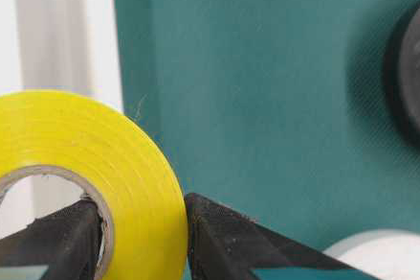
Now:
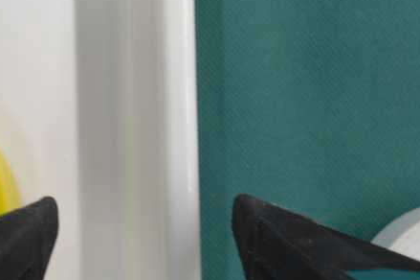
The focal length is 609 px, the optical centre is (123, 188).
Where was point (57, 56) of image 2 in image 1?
hidden
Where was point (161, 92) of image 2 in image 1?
hidden
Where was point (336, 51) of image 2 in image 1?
[261, 101]
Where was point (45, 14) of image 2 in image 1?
out of view
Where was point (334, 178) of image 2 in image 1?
[266, 216]
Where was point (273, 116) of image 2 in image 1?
[207, 163]
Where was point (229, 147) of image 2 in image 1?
hidden
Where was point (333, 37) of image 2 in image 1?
[257, 89]
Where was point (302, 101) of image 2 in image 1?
[233, 147]
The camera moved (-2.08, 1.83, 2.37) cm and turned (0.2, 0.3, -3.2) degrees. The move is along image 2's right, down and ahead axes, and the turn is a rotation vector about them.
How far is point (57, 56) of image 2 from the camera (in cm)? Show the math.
Same point in image 1: hidden, so can't triangulate
Estimated depth ≈ 21.9 cm
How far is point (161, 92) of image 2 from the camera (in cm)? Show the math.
Same point in image 1: hidden, so can't triangulate
Estimated depth ≈ 17.8 cm
